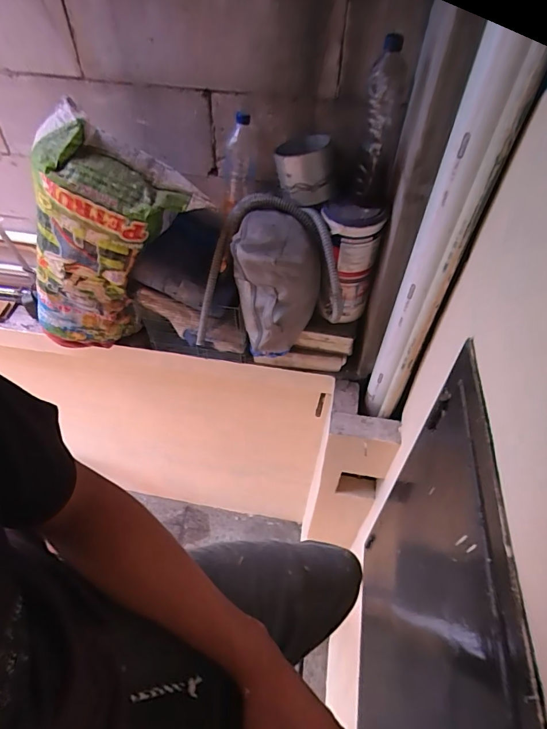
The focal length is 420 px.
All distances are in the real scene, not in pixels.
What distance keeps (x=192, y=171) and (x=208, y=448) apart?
4.326ft

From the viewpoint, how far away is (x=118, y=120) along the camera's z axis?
101.4cm

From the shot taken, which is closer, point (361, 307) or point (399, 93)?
point (399, 93)

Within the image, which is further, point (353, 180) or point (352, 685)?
point (352, 685)

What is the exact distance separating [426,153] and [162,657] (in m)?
0.859

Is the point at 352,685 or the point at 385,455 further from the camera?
the point at 352,685

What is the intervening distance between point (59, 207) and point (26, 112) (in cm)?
41.0

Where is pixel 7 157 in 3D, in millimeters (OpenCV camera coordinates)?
(-750, -585, 1180)

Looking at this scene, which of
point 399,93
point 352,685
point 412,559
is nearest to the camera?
point 399,93

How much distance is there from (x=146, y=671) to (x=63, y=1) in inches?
48.02

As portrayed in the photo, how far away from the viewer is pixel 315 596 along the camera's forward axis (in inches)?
20.48

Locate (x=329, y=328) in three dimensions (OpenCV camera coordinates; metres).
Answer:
(0.161, -0.104, 1.205)

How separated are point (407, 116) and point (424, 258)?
32.3cm

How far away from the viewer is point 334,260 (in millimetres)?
1016

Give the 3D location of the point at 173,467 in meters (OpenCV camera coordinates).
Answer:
(-0.519, 0.537, 2.174)

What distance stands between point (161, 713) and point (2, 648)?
0.179 meters

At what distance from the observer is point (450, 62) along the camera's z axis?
2.225ft

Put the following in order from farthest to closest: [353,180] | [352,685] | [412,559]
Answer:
[412,559] > [352,685] > [353,180]

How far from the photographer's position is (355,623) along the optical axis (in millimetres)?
1507

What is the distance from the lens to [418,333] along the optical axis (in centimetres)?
97.3

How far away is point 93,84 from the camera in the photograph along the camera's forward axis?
99.9cm

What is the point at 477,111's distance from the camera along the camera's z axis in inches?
26.31

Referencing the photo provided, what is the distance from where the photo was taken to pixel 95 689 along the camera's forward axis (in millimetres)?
313
